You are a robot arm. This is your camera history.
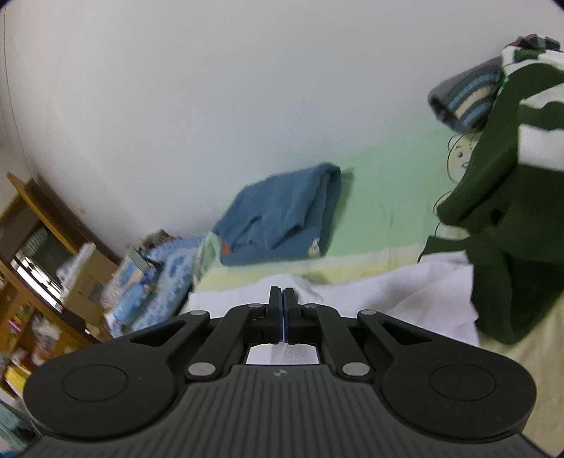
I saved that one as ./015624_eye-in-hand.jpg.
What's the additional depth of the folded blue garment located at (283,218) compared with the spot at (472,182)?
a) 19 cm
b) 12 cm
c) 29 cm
a) 19 cm
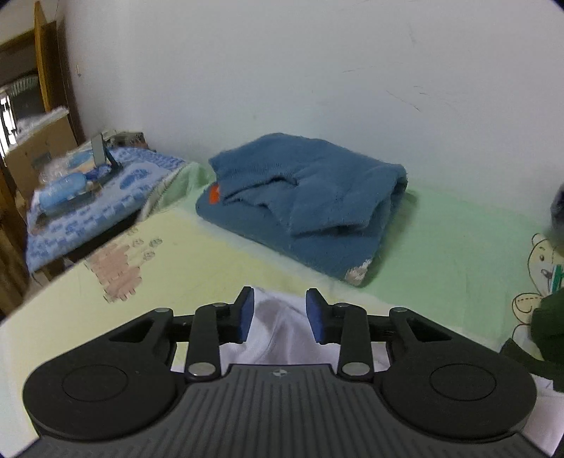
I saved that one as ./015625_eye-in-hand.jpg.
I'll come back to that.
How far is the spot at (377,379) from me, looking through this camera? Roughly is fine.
5 cm
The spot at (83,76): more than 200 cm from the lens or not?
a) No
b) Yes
a) No
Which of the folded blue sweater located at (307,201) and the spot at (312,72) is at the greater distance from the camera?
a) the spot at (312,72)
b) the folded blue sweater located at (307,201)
a) the spot at (312,72)
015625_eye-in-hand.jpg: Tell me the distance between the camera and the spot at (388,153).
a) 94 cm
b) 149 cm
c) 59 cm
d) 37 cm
d) 37 cm
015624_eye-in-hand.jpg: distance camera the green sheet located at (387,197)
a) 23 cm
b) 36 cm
b) 36 cm
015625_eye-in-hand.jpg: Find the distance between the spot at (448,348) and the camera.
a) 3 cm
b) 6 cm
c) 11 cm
b) 6 cm
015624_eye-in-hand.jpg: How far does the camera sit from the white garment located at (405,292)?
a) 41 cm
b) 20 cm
b) 20 cm
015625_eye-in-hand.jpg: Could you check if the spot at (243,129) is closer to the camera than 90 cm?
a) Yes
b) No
a) Yes
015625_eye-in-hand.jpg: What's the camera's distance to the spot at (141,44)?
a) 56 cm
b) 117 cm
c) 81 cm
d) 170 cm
a) 56 cm
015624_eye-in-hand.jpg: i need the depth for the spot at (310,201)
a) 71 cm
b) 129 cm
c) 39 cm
c) 39 cm
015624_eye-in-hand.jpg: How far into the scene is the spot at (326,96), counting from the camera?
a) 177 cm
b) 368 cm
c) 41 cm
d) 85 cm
c) 41 cm
